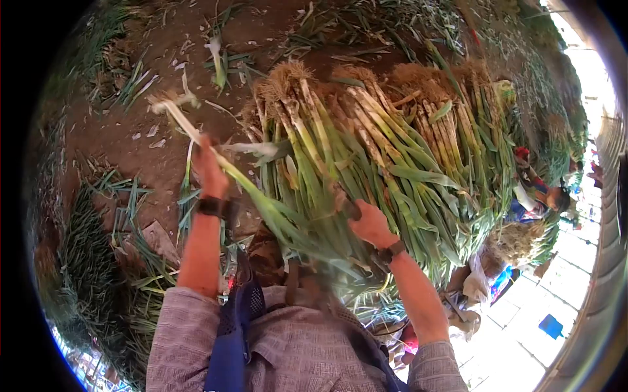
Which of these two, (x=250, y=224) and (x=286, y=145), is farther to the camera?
(x=250, y=224)

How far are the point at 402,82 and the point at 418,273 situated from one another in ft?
2.454

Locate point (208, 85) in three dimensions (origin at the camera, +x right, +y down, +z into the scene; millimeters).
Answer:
(-731, -701, 924)

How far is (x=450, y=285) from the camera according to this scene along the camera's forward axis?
5.621 ft

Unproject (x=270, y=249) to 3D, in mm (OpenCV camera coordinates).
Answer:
(-211, 185, 700)

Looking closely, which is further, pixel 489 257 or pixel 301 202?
pixel 489 257

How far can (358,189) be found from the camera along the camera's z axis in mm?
602

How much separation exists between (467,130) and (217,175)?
0.946m

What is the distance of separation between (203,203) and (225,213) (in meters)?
0.052

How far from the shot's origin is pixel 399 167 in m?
0.575

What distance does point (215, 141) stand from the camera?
3.455ft

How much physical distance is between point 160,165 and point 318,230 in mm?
1176

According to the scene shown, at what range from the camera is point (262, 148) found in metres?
0.466

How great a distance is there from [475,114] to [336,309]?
3.656 ft

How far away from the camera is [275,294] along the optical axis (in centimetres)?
47.1

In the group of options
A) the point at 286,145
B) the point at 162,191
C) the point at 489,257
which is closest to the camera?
the point at 286,145

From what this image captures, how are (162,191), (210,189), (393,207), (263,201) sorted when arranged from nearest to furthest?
(210,189)
(263,201)
(393,207)
(162,191)

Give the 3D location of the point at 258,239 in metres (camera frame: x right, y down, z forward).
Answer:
(-0.292, 0.168, 0.795)

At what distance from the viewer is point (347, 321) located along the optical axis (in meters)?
0.315

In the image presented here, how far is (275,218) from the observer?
1.726ft

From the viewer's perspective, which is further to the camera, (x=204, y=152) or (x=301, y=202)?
(x=301, y=202)

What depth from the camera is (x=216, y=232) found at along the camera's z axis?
0.352 m

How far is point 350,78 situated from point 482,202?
77.0cm
